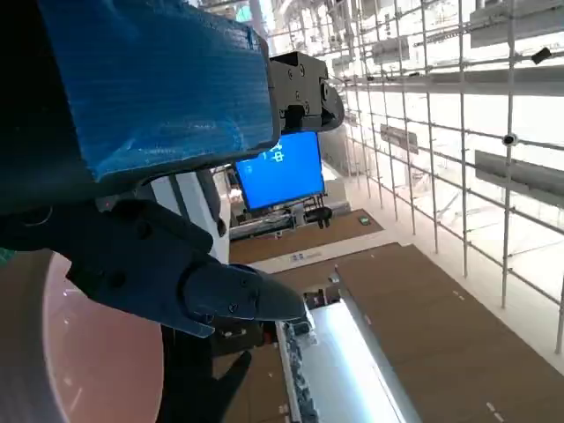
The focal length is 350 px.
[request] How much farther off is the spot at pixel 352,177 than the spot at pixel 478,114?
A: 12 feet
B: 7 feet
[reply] B
